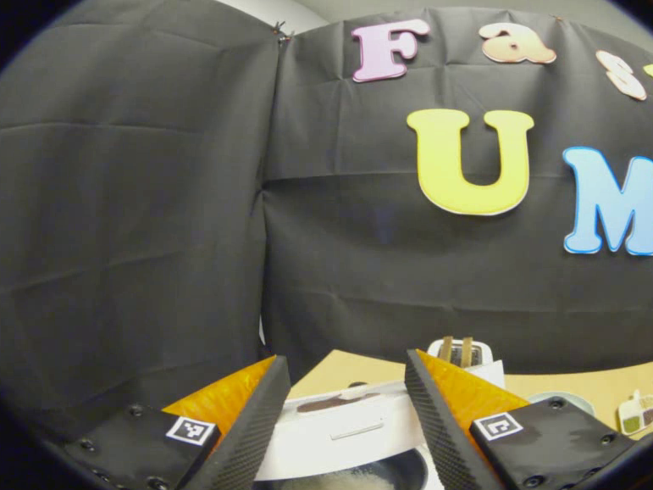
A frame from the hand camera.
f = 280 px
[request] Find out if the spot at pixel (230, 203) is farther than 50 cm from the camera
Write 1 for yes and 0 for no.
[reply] 1
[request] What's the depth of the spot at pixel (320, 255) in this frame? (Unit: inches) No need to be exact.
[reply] 35 in
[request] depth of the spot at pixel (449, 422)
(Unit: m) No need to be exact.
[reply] 0.07 m
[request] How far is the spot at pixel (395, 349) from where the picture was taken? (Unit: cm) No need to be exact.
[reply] 79 cm
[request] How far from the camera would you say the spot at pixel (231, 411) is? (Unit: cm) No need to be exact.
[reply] 8 cm
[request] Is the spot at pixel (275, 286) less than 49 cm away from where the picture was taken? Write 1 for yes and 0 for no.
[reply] 0
